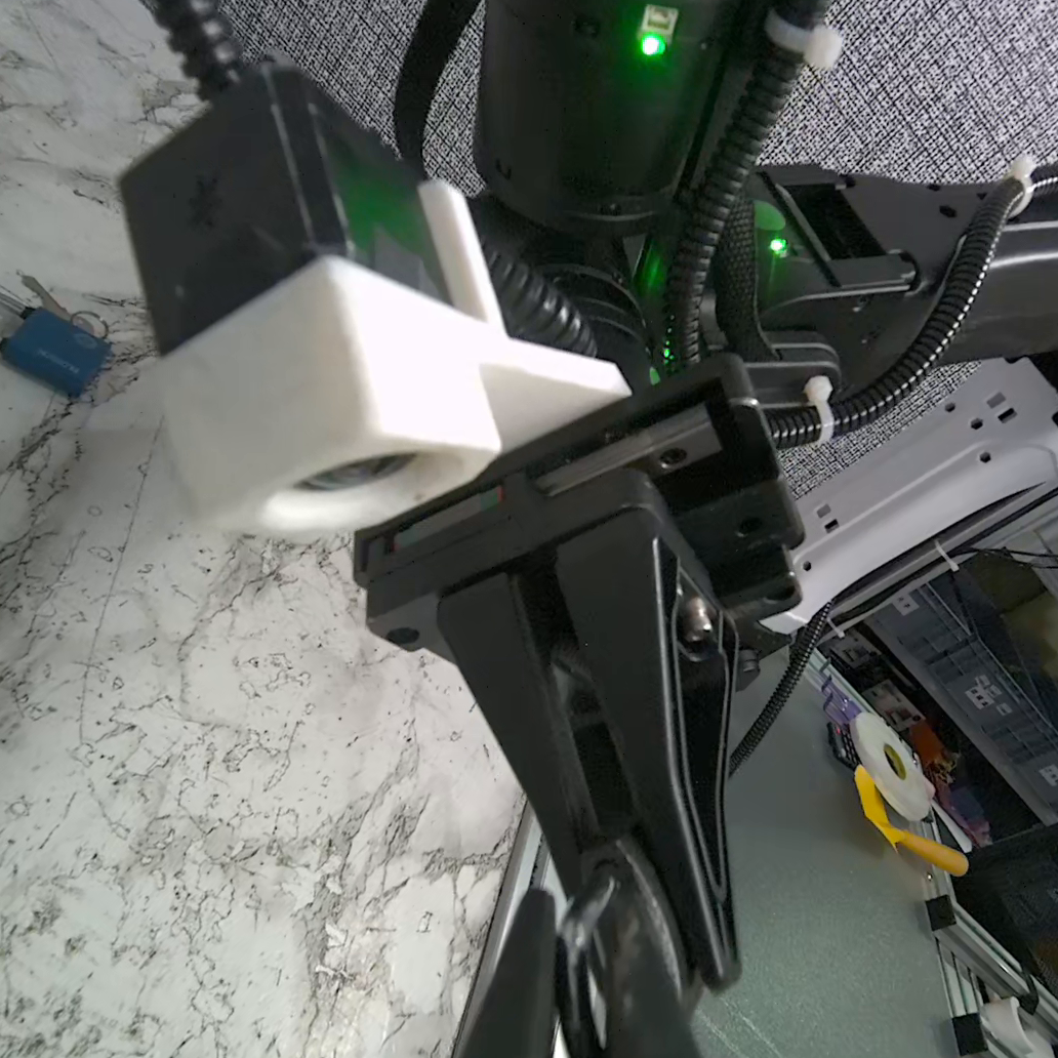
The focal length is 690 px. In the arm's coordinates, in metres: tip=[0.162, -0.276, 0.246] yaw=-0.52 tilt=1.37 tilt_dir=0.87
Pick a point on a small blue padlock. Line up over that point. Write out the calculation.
Small blue padlock: at (50, 344)
Spot straight below the gripper: (570, 936)
Offset right in the picture ≈ -0.149 m
Offset up in the picture ≈ 0.282 m
Picture right, in the arm's axes = (cos(yaw), sin(yaw)) = (cos(-0.52), sin(-0.52)) = (0.868, -0.497)
Picture up, in the arm's axes = (-sin(yaw), cos(yaw)) = (0.497, 0.868)
Move = offset right * picture right + offset up * picture up = -0.149 * (0.868, -0.497) + 0.282 * (0.497, 0.868) = (0.011, 0.319) m
Target = tip + move = (0.162, -0.276) + (0.011, 0.319) = (0.173, 0.043) m
Length of the move = sqrt(0.011^2 + 0.319^2) = 0.319 m
Lined up already (within 0.02 m)? 0.319 >= 0.02, so no
